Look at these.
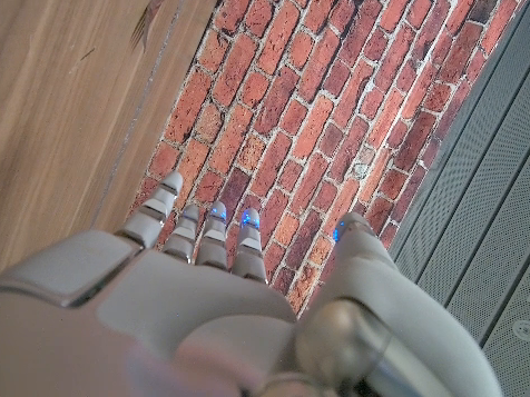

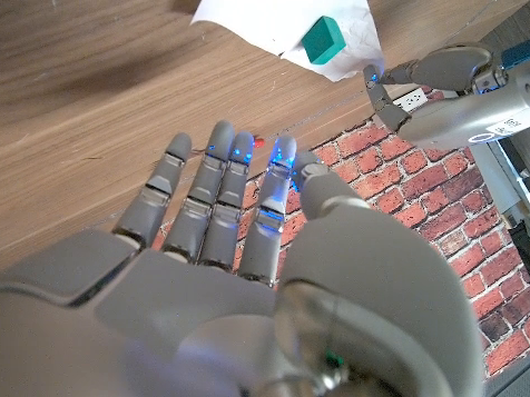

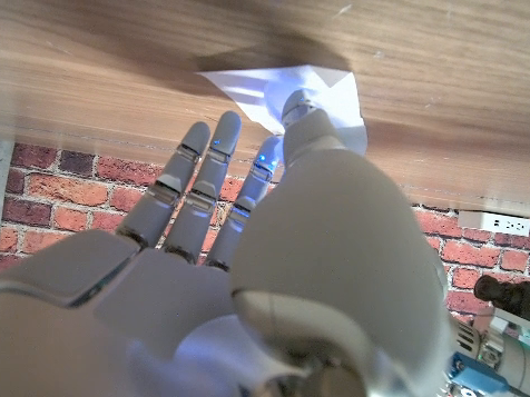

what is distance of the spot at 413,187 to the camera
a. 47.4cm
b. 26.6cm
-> a
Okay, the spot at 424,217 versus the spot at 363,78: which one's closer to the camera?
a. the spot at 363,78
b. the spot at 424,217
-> a
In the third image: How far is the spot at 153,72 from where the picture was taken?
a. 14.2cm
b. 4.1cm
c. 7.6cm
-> a
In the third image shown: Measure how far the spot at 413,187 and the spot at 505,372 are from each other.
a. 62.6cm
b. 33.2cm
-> b
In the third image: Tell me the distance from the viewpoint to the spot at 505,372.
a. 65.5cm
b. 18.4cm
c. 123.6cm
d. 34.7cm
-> b
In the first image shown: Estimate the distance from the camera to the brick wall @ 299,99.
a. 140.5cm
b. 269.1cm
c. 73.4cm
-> c
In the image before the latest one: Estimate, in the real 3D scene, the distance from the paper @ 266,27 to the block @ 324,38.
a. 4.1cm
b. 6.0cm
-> b
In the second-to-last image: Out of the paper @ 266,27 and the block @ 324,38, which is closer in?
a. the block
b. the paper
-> b
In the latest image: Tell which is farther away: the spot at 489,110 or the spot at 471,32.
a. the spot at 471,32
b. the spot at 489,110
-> b
